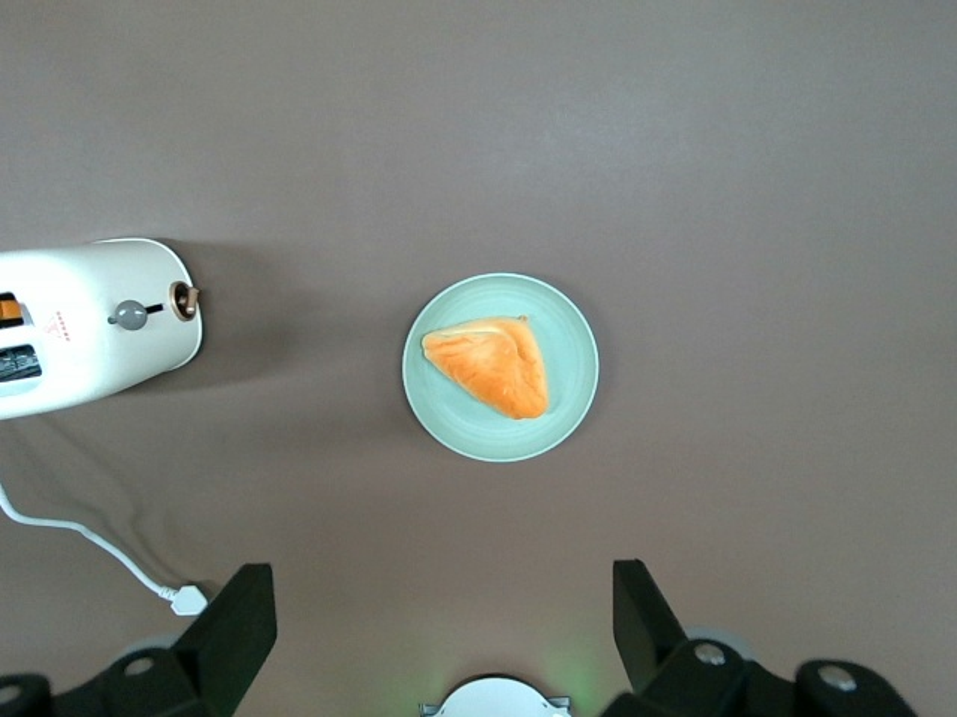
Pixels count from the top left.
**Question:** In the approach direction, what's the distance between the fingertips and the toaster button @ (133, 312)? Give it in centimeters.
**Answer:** about 30.5 centimeters

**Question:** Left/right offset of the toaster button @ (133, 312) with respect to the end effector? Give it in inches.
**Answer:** left: 10.6 inches

